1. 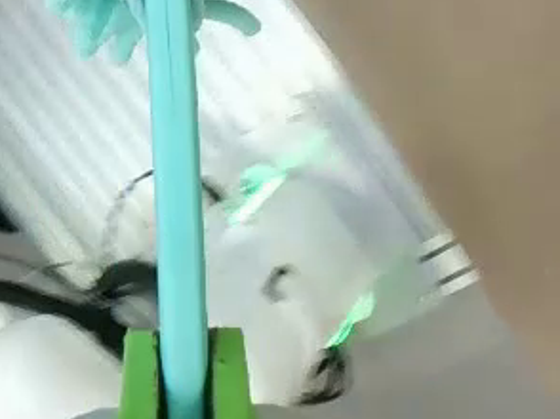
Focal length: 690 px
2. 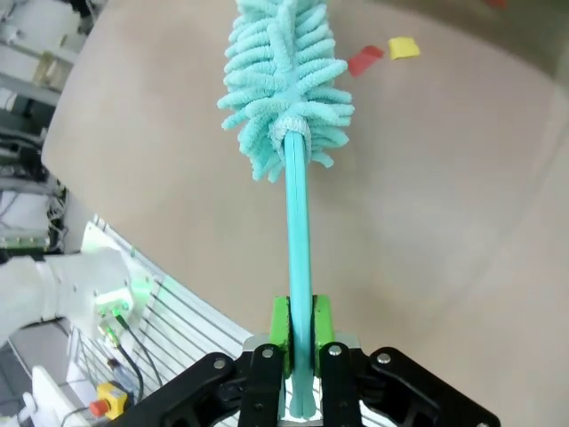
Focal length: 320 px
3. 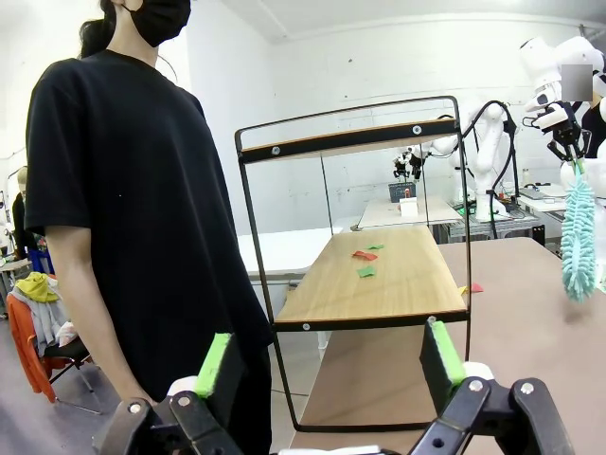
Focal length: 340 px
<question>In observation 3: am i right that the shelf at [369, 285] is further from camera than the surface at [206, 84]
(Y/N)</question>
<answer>N</answer>
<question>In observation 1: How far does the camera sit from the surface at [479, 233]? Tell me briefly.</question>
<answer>Roughly 48.9 centimetres from the viewpoint.</answer>
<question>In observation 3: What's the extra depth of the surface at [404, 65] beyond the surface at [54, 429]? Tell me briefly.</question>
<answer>The gap is 174.3 centimetres.</answer>
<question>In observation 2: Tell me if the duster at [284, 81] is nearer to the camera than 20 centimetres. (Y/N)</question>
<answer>Y</answer>
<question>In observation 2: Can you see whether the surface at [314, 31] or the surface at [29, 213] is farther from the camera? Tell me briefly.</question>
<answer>Probably the surface at [29, 213].</answer>
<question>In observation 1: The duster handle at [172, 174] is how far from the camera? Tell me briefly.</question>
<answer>13.2 centimetres, roughly.</answer>
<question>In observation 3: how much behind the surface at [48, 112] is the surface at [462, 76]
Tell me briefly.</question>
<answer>Approximately 259.7 centimetres.</answer>
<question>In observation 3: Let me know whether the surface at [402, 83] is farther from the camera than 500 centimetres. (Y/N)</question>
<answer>N</answer>
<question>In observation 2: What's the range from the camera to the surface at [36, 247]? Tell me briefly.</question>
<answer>About 182.8 centimetres from the camera.</answer>
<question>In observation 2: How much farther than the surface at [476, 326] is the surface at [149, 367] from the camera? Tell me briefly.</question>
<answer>Approximately 33.1 centimetres.</answer>
